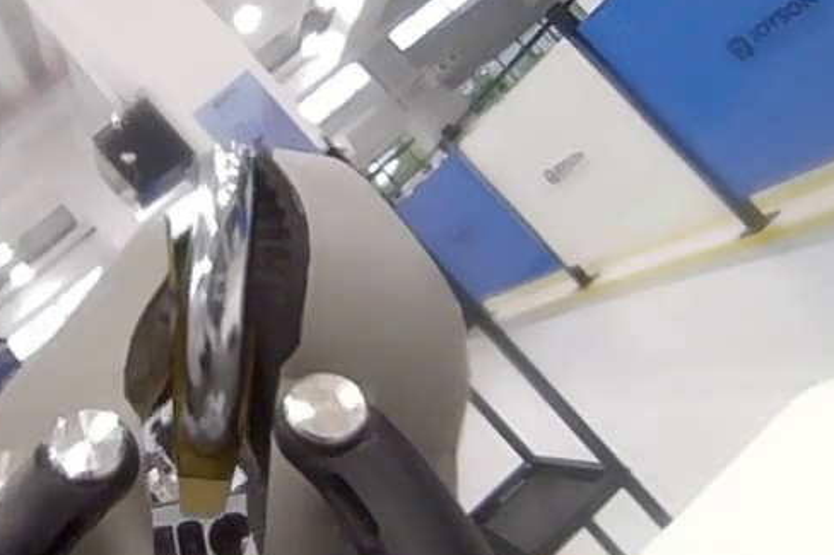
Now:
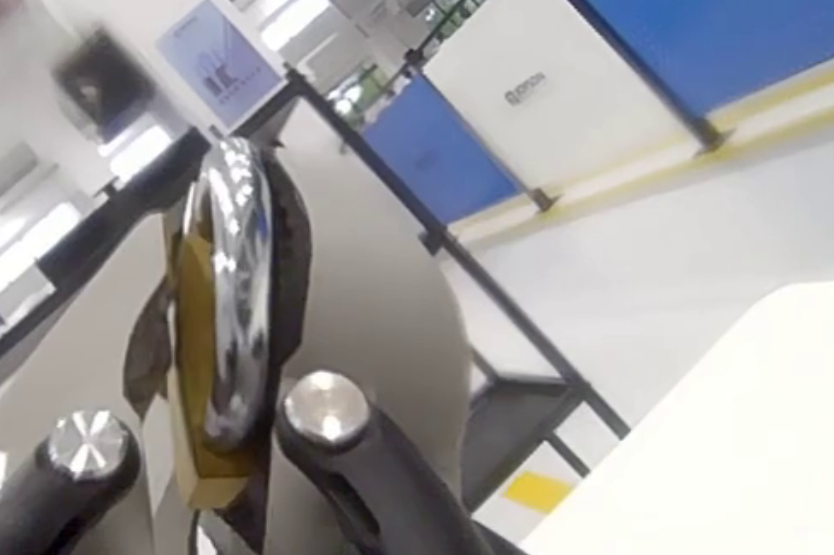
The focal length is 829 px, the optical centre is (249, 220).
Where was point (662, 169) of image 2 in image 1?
[704, 250]
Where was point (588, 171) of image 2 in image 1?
[628, 250]
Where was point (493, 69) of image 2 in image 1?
[531, 146]
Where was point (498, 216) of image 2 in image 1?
[535, 292]
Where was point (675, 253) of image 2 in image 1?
[719, 335]
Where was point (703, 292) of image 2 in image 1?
[747, 377]
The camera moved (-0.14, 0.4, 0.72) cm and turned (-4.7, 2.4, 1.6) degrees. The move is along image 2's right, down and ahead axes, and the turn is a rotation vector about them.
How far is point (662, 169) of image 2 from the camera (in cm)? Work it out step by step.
Same point in image 1: (704, 250)
Lens distortion: small
Corrected for the turn = (704, 250) rotated by (4.7, -2.4, -1.6) degrees = (660, 170)
Shift in x = 660 - 662 = -2 px, too small to triangulate
Depth ≈ 317.0 cm
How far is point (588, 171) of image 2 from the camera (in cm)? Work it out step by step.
Same point in image 1: (628, 250)
Lens distortion: small
Corrected for the turn = (628, 250) rotated by (4.7, -2.4, -1.6) degrees = (587, 172)
Shift in x = 587 - 588 = -1 px, too small to triangulate
Depth ≈ 359.8 cm
